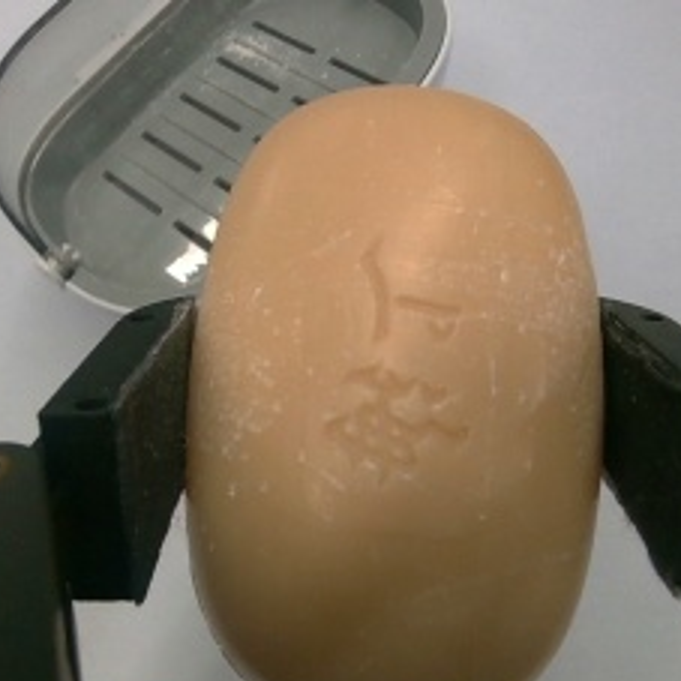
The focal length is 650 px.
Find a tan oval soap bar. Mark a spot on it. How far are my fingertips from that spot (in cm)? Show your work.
Where the fingertips would meet: at (377, 332), depth: about 10.8 cm
Tan oval soap bar: at (394, 382), depth: about 7.4 cm
Ahead = object depth - fingertip depth = 7.4 - 10.8 = -3.4 cm
Right of the fingertips: about 0.1 cm
Down from the fingertips: about 0.7 cm
Total distance = sqrt(ahead^2 + right^2 + down^2) = sqrt((-3.4)^2 + 0.1^2 + 0.7^2) = 3.5 cm
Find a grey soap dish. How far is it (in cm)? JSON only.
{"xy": [142, 88], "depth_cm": 19.0}
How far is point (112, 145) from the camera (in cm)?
18.9
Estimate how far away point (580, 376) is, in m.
0.084
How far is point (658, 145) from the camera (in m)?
0.221
